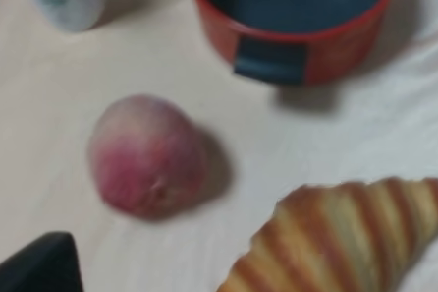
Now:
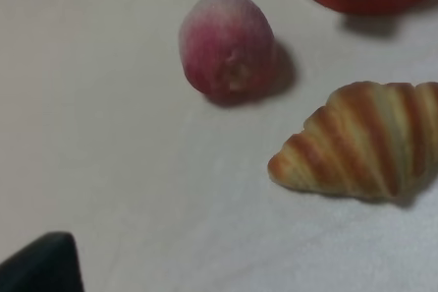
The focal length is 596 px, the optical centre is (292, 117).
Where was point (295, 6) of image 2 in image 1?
[220, 81]
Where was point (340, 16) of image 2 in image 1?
[271, 88]
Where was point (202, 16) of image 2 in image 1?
[115, 137]
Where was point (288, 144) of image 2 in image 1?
[235, 273]
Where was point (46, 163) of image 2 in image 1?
out of view
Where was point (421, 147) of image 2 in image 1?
[387, 267]
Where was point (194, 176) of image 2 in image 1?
out of view
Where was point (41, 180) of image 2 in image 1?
out of view
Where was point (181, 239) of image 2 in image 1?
out of view
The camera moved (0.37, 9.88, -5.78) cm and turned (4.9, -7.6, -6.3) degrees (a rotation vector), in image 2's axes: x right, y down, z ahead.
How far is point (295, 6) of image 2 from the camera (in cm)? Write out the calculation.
Same point in image 1: (220, 81)
Lens distortion: small
Corrected for the turn = (220, 81) rotated by (-4.9, 7.6, 6.3) degrees = (301, 129)
Disparity in y = 129 - 6 = 123 px
Pixels from centre = 129 - 117 = 12 px
Depth = (focal length · move down - pixels from centre · move ahead) / disparity = (596 · 9.88 - 12 · (-5.78)) / 123 = (5888.48 - (-69.36)) / 123 = 5957.84 / 123 = 48.4 cm
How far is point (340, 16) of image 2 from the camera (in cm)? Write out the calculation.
Same point in image 1: (271, 88)
Lens distortion: small
Corrected for the turn = (271, 88) rotated by (-4.9, 7.6, 6.3) degrees = (351, 141)
Disparity in y = 141 - 16 = 125 px
Pixels from centre = 141 - 117 = 24 px
Depth = (focal length · move down - pixels from centre · move ahead) / disparity = (596 · 9.88 - 24 · (-5.78)) / 125 = (5888.48 - (-138.72)) / 125 = 6027.2 / 125 = 48.2 cm
